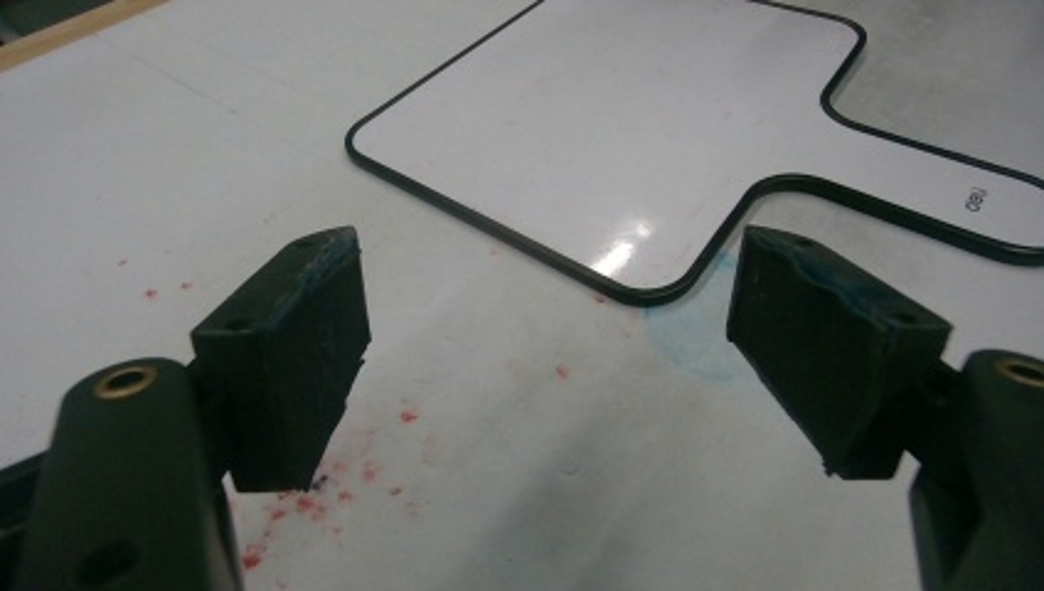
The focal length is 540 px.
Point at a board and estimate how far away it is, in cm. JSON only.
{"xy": [641, 112], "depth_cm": 22.7}
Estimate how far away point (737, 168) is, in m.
0.201
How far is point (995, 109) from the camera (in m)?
0.216
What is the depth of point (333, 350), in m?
0.095
